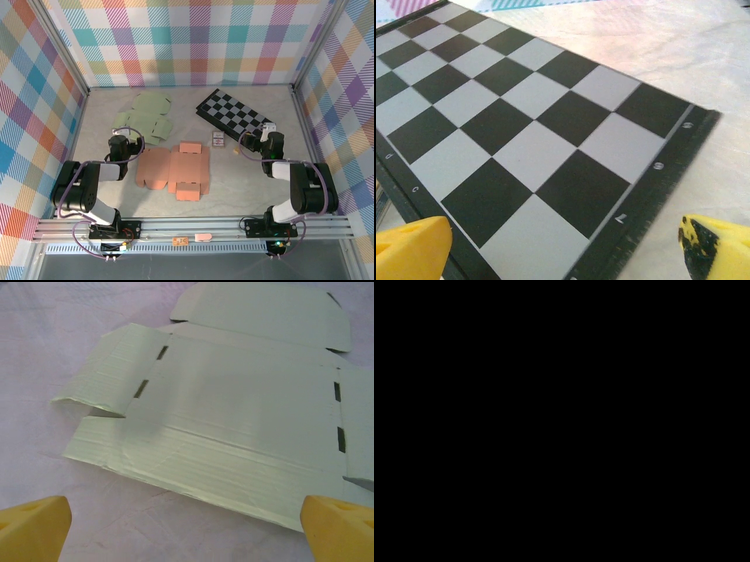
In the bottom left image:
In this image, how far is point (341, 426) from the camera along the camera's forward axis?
0.158 m

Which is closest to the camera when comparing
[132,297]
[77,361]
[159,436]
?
[159,436]

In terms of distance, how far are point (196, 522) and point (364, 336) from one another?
0.914 feet

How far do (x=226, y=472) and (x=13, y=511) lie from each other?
10.9 centimetres

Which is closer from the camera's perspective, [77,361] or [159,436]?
[159,436]

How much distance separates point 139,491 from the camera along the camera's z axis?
156 millimetres

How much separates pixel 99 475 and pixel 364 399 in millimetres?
202

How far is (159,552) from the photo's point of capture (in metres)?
0.135

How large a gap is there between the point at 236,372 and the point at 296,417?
0.192ft

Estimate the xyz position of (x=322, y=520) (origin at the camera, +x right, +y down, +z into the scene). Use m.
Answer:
(0.049, 0.035, 0.080)

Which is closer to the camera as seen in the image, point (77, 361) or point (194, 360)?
point (194, 360)

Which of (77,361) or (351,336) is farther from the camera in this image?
(351,336)

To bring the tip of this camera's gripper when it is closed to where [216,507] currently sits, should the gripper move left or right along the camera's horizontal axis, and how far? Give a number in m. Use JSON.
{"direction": "right", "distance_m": 0.021}

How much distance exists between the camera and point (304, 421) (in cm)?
16.1

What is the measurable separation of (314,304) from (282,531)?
10.31 inches

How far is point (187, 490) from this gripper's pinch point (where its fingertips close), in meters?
0.050

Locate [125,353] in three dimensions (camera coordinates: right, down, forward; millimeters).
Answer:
(-51, -61, 201)

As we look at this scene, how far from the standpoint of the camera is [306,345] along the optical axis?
21.4 centimetres

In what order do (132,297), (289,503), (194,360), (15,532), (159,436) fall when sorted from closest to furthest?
(15,532)
(289,503)
(159,436)
(194,360)
(132,297)

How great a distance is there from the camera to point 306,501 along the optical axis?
90 millimetres

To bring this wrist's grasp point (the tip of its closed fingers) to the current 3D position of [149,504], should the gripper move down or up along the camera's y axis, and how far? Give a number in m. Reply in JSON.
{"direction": "down", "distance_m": 0.018}

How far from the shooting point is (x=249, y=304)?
0.265 meters

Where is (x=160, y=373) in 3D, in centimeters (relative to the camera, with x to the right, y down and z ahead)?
(-1.9, -4.0, 18.8)

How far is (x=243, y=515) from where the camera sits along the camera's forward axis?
0.146m

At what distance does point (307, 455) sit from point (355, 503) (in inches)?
1.42

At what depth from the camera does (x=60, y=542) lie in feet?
0.287

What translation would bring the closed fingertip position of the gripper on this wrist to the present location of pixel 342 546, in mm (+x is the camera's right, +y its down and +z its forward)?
(49, 3, -22)
